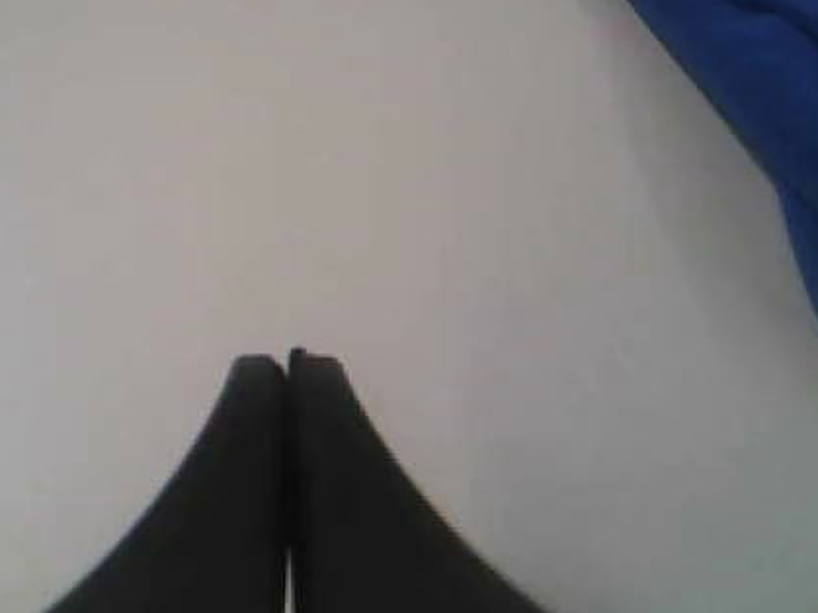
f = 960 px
Let me know the depth of the blue towel at pixel <783, 38>. Report lengths in centimeters.
33.0
State the lateral offset of the blue towel at pixel <783, 38> with respect to the gripper tips. Report lengths in centimeters.
right 17.2
